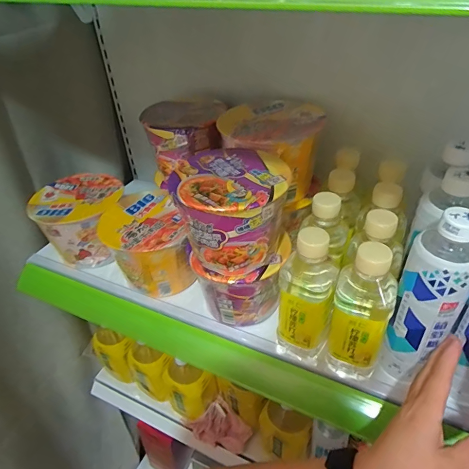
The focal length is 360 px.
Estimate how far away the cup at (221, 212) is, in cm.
43.0
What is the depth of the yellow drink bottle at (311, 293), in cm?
41.4
